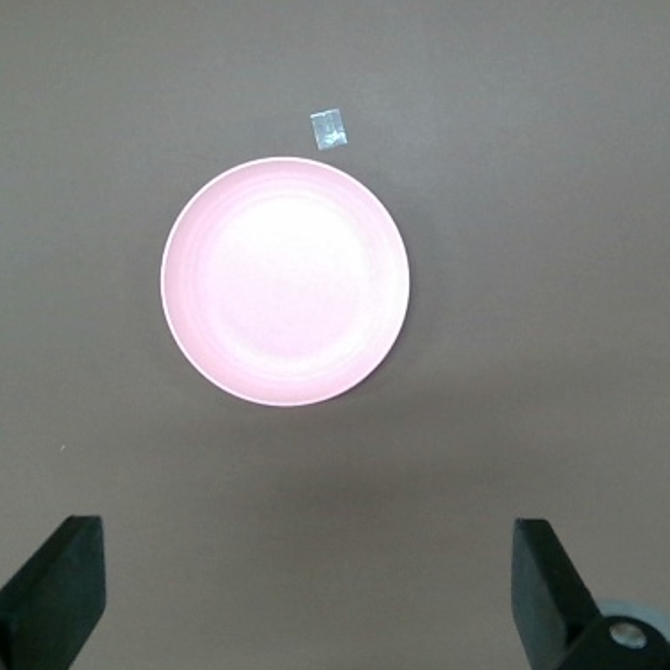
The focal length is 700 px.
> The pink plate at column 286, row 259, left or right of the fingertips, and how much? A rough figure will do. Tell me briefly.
Roughly 44 mm to the left.
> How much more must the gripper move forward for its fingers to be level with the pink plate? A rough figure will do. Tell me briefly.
Roughly 396 mm.
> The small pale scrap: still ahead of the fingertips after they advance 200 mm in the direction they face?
Yes
